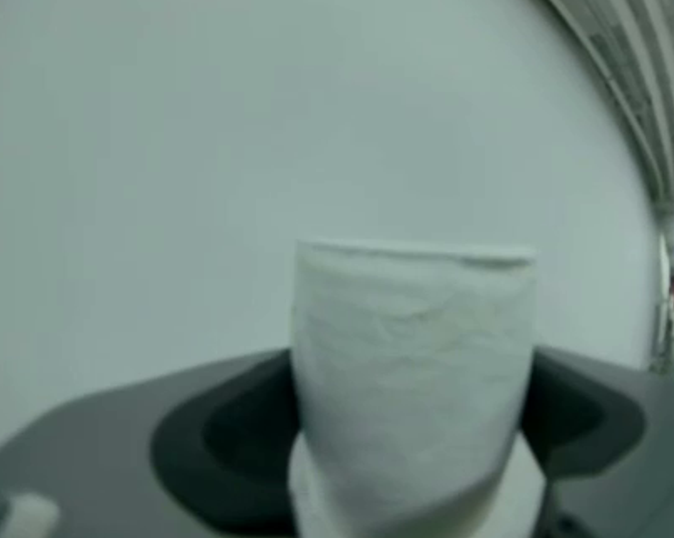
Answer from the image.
Along the viewing direction, how far away is the spot at pixel <564, 127>?
=> Estimated at 48.9 centimetres.
Along the viewing direction, how far away is the spot at pixel <534, 211>?
=> Estimated at 41.9 centimetres.
Along the viewing direction, how far away is the spot at pixel <219, 114>?
=> Estimated at 23.3 centimetres.
Along the viewing direction, how far away is the spot at pixel <621, 253>?
=> Estimated at 73.5 centimetres.
Along the viewing direction, how far away is the spot at pixel <393, 67>?
=> Estimated at 29.1 centimetres.
Along the viewing direction, how far away is the spot at pixel <579, 313>?
=> Estimated at 52.5 centimetres.
Tell me if the spot at pixel <191, 147> is beyond 10 centimetres from the camera. Write 1 for yes and 0 for no.
=> 1
dist the spot at pixel <393, 67> to the spot at pixel <579, 313>?
=> Approximately 80.3 centimetres.
